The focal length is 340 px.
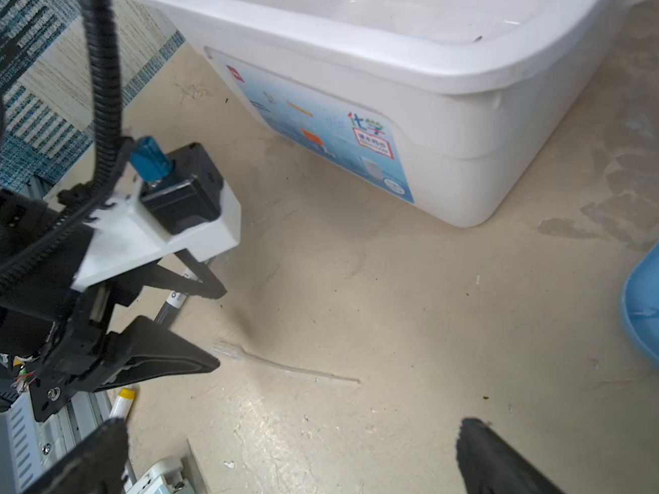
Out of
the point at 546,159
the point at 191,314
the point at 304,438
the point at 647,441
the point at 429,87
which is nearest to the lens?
the point at 429,87

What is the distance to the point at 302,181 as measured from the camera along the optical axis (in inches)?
13.55

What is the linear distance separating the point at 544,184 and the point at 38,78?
68.2 centimetres

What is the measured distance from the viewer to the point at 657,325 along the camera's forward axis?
21.6cm

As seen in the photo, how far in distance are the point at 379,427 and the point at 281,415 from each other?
7.6cm

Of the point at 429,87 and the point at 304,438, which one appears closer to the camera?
the point at 429,87

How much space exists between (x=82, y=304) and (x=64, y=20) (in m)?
0.54

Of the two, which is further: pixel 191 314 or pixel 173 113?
pixel 173 113

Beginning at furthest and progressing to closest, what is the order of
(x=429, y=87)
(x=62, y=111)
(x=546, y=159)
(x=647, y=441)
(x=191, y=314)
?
(x=62, y=111), (x=191, y=314), (x=546, y=159), (x=647, y=441), (x=429, y=87)

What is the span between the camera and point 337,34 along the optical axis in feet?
0.46

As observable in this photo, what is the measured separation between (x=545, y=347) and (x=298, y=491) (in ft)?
0.62

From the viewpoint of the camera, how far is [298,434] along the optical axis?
25.5cm

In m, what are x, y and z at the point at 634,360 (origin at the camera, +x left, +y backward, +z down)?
(-0.173, -0.216, 0.061)

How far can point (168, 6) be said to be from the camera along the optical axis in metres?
0.22

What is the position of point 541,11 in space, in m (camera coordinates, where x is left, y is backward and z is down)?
(-0.066, -0.115, -0.069)

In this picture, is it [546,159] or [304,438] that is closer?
[304,438]

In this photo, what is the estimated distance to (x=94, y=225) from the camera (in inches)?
6.70

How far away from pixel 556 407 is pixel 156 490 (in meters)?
0.28

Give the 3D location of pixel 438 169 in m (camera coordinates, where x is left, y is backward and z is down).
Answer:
(-0.061, -0.204, -0.041)

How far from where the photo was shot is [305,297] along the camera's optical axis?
29.5 cm

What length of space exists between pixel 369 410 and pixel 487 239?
14.5cm

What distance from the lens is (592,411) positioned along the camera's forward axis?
0.21 m

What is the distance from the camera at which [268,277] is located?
1.033 feet
